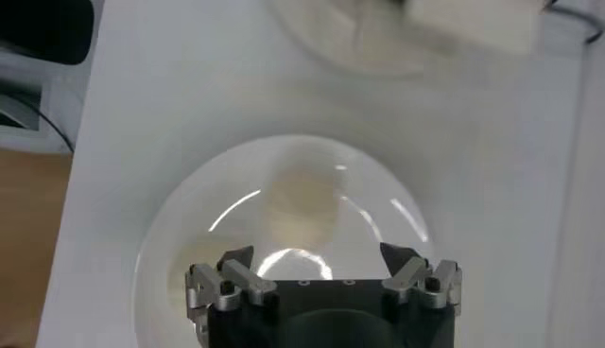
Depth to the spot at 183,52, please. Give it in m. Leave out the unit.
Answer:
0.323
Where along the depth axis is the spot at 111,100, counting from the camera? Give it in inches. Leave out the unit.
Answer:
12.1
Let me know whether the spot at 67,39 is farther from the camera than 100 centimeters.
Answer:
Nope.
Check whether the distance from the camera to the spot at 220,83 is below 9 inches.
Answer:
Nope.
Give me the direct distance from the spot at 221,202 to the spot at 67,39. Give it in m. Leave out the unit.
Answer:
0.702
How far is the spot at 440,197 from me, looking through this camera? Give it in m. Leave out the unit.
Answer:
0.387
